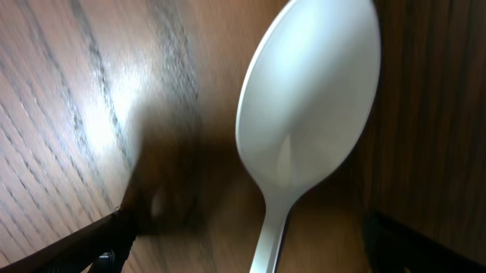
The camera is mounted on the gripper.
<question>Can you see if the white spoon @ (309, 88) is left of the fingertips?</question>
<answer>No</answer>
